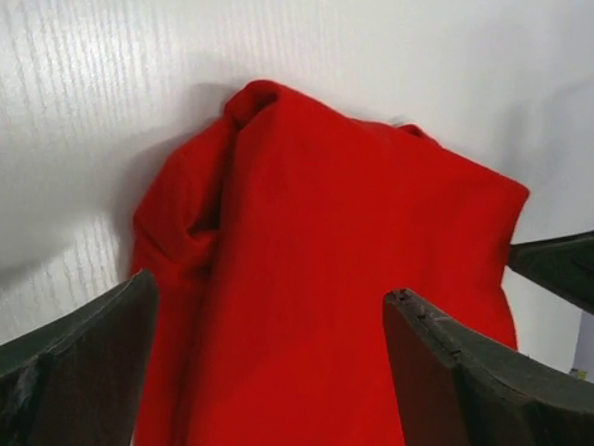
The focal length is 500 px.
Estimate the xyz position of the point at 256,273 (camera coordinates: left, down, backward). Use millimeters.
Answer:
(16, 20, -197)

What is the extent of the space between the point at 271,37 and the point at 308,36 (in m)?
0.02

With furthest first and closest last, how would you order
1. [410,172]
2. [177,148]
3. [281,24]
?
[410,172] → [281,24] → [177,148]

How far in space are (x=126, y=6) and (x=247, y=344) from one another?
0.13 meters

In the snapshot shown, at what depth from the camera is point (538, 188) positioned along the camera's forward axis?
1.530 ft

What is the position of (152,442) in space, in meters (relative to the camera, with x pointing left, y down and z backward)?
(0.055, 0.084, -0.185)

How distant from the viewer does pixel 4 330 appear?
0.498 ft

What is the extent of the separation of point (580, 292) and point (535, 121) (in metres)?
0.18

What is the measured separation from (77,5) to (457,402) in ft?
0.49

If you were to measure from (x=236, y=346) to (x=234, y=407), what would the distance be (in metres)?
0.03

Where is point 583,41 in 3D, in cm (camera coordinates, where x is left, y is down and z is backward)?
(-27.1, -17.2, -47.5)

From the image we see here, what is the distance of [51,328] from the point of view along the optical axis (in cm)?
10.4

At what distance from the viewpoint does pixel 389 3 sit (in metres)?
0.26

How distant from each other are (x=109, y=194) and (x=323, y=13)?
0.414 feet

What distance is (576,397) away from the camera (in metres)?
0.07

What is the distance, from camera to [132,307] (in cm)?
12.9

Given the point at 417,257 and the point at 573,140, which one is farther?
the point at 573,140

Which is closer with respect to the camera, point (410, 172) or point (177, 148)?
point (177, 148)

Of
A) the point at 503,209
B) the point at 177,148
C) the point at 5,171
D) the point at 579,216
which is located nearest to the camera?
the point at 5,171

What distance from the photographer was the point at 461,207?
32.4cm

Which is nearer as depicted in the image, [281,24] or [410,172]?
[281,24]

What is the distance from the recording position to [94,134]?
16.1cm

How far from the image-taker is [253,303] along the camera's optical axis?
0.20 m
